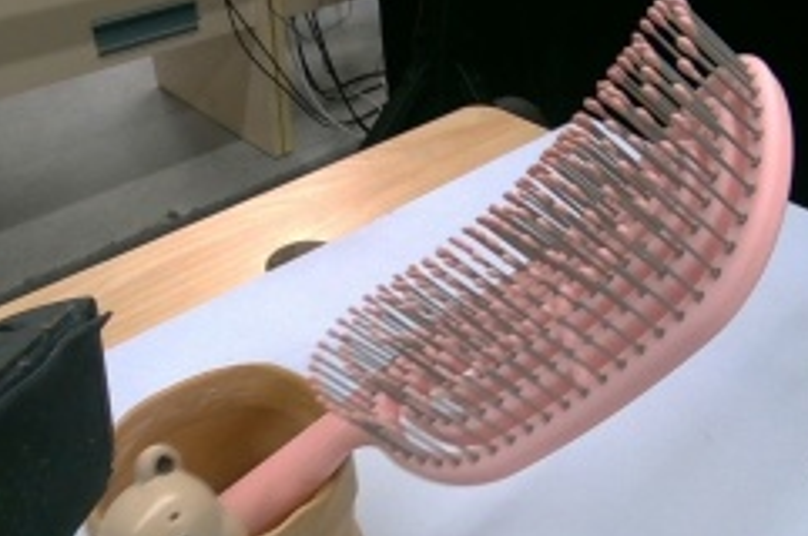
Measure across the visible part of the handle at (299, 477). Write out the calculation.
Actual size ≈ 1.5 cm
Endpoints: (279, 452), (313, 494)
Size in the image = √((313 − 279)² + (494 − 452)²) = 54 px
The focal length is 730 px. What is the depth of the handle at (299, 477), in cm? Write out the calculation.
Distance from the camera = focal length × actual size / size in the image = 730 × 1.5 / 54 = 20.3 cm
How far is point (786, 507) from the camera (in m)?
0.283
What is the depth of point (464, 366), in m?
0.166
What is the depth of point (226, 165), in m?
1.717
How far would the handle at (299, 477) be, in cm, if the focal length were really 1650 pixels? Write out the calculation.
Distance from the camera = focal length × actual size / size in the image = 1650 × 1.5 / 54 = 45.8 cm
